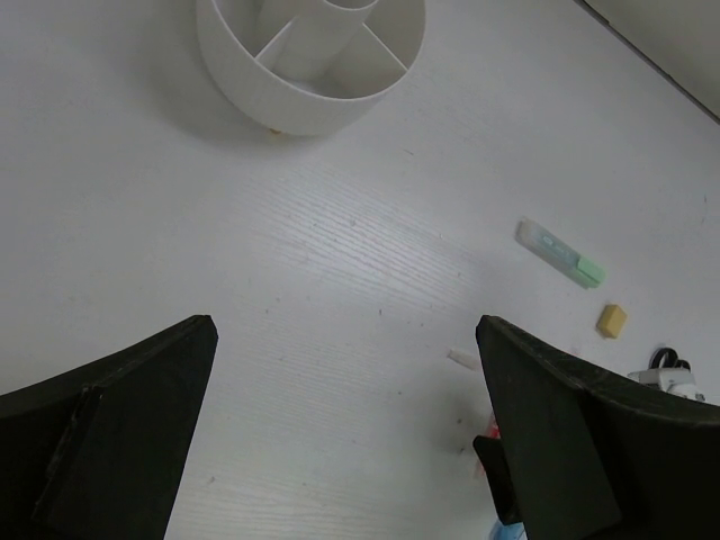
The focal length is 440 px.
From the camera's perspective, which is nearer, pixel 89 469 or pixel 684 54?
pixel 89 469

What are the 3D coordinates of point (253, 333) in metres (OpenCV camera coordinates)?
(-0.085, 0.044, 0.339)

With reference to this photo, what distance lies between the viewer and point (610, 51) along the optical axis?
0.53 meters

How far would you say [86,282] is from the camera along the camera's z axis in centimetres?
29.5

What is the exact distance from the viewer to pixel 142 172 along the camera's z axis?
0.31m

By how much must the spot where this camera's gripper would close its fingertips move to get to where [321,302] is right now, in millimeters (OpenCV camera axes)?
(-29, 5, 213)

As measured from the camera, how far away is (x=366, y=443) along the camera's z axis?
37.3 centimetres

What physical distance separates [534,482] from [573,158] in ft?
1.55

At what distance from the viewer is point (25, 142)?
285mm

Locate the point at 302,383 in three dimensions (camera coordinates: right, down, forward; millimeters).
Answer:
(-49, 86, 353)

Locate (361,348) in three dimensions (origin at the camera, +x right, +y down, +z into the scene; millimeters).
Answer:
(-1, 61, 375)

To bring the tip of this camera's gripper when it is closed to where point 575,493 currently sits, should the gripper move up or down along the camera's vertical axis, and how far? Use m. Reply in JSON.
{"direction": "down", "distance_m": 0.025}

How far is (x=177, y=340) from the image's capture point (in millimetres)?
121

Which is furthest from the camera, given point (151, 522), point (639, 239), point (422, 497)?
point (639, 239)

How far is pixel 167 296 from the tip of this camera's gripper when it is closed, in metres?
0.21

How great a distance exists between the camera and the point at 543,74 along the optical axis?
0.48m

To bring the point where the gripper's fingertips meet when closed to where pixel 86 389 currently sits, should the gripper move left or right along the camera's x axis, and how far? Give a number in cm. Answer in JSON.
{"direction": "left", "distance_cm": 4.8}

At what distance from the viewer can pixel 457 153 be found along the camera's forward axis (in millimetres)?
426

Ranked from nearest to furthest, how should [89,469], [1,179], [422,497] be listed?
1. [89,469]
2. [1,179]
3. [422,497]

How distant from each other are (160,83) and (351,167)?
0.16m

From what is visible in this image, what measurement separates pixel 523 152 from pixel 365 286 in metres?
0.23

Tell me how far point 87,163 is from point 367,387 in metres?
0.27

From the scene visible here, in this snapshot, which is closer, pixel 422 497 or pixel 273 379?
pixel 273 379

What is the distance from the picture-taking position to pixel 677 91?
0.58 metres

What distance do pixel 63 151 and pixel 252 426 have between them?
0.772 feet

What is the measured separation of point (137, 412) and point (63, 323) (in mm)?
240

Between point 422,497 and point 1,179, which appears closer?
point 1,179
